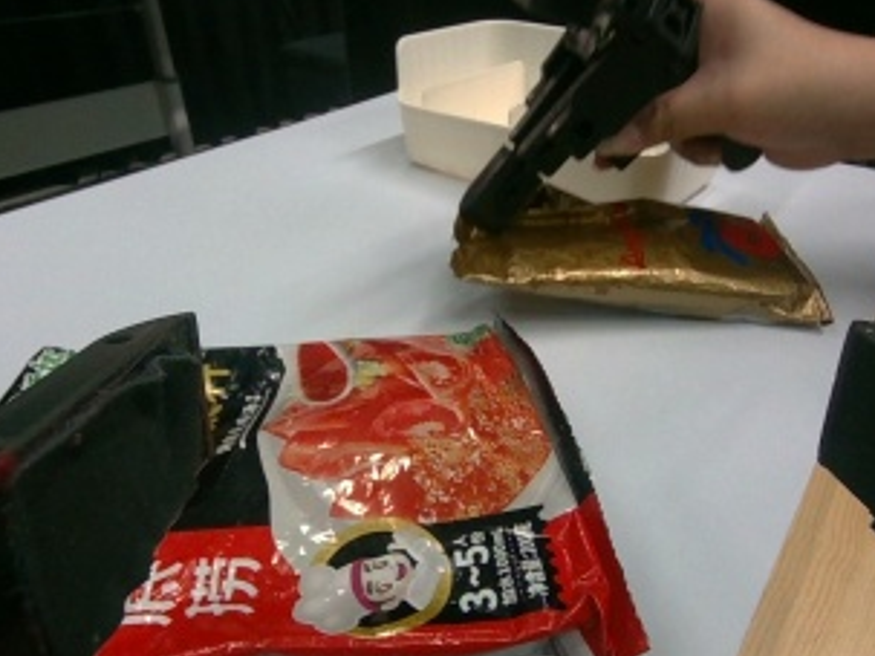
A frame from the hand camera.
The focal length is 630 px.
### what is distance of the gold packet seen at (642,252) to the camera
approx. 314 millimeters

